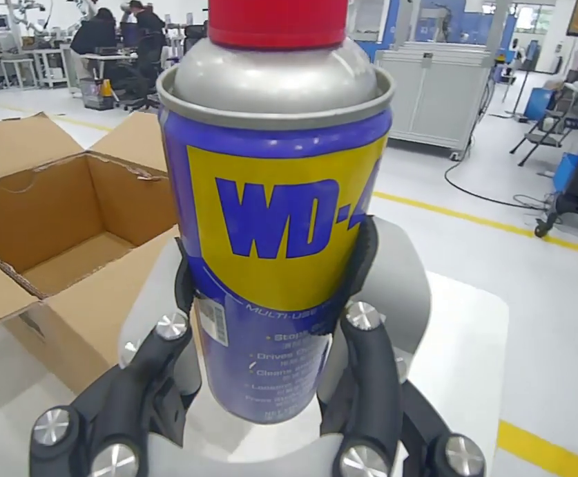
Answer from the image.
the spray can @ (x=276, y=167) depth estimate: 3 inches
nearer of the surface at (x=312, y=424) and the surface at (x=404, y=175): the surface at (x=312, y=424)
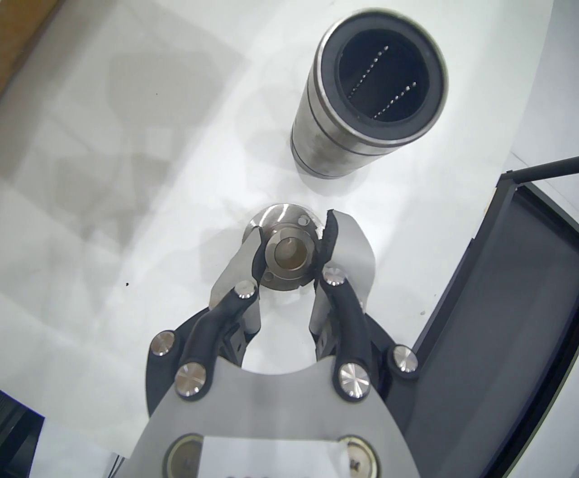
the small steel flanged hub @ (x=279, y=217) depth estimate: 5 inches
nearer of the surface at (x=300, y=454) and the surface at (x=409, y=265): the surface at (x=300, y=454)
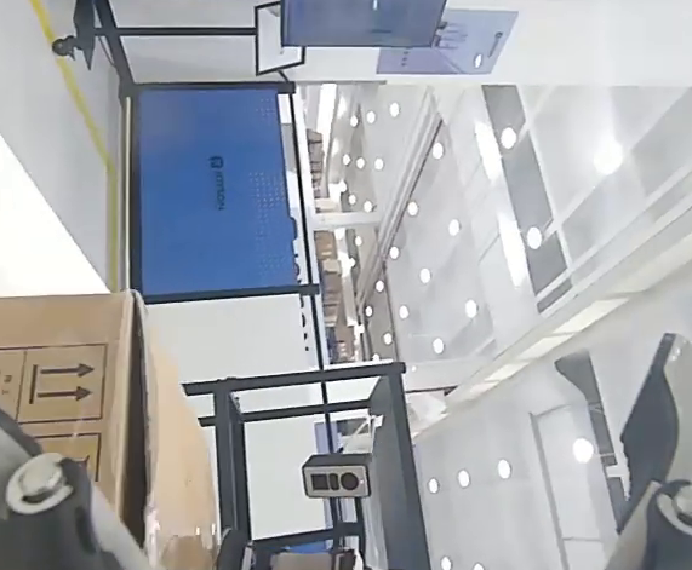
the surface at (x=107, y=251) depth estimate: 129 inches
